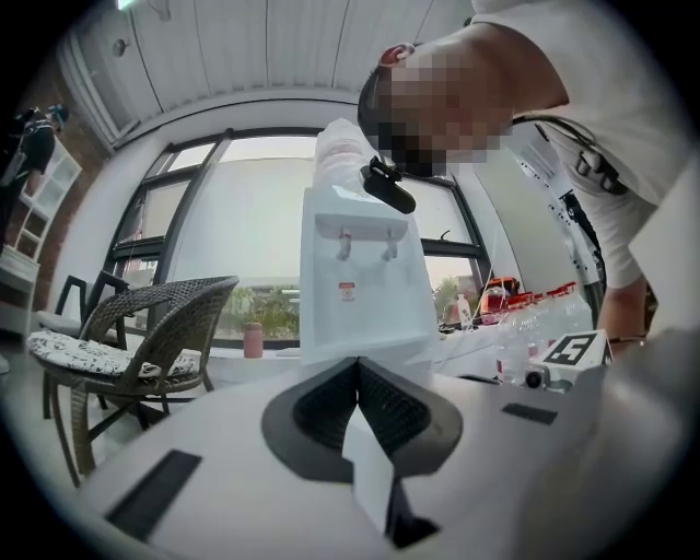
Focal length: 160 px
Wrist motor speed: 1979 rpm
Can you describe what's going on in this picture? A fisheye view from a gripper looks into a bright room with big dark-framed windows and a white water dispenser in the middle. A person in a white top leans in from the right, with their face blurred out. A woven chair with a patterned cushion stands on the left, and clear bottles with red caps are grouped on the right.
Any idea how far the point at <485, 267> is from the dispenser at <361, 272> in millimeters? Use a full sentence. The direct distance between the point at <485, 267> and the dispenser at <361, 272> works out to 1478 millimeters.
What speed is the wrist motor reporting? 1979 rpm
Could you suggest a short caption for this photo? Gripper facing a white water dispenser
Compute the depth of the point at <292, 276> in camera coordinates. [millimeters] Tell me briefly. The scene depth at the point at <292, 276> is 991 millimeters.
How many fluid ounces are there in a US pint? There are 16 US fluid ounces in a US pint.
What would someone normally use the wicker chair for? It is normally used for sitting on.
